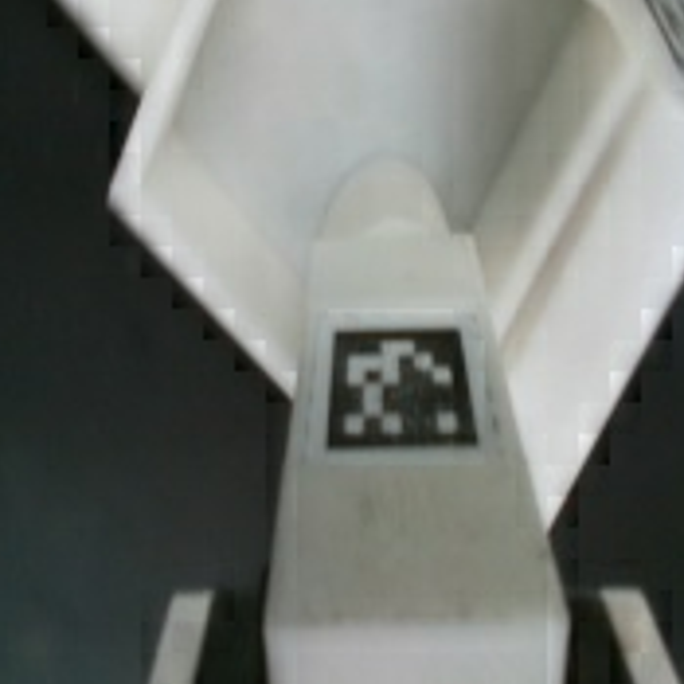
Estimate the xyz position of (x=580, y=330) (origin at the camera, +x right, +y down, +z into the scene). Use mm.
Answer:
(48, -1, 123)

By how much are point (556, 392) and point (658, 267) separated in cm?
2.4

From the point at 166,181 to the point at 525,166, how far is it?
76 millimetres

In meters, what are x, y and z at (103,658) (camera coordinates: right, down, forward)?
(-0.067, 0.050, 0.178)

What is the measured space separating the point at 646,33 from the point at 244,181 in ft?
0.281

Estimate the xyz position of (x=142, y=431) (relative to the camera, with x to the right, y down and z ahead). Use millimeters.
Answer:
(-51, 13, 161)

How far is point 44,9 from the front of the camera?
135 mm

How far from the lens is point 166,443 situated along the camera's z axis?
0.532 ft

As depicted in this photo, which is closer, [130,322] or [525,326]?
[525,326]

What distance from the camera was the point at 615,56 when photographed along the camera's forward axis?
115mm

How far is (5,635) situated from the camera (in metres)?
0.176

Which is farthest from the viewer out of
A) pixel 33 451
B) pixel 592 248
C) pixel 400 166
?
pixel 33 451

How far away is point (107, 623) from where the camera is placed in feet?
0.576

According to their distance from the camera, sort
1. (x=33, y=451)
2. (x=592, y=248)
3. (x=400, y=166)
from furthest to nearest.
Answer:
1. (x=33, y=451)
2. (x=400, y=166)
3. (x=592, y=248)

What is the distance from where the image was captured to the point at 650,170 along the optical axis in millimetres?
115

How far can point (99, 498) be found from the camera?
16.6 cm

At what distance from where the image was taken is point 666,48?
90 millimetres

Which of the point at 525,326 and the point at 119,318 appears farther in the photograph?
the point at 119,318

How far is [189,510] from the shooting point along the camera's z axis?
0.549 ft

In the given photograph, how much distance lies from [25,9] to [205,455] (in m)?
0.071

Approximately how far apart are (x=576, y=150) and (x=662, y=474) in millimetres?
78

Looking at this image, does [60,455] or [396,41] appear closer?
[396,41]

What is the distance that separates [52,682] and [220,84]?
110 mm
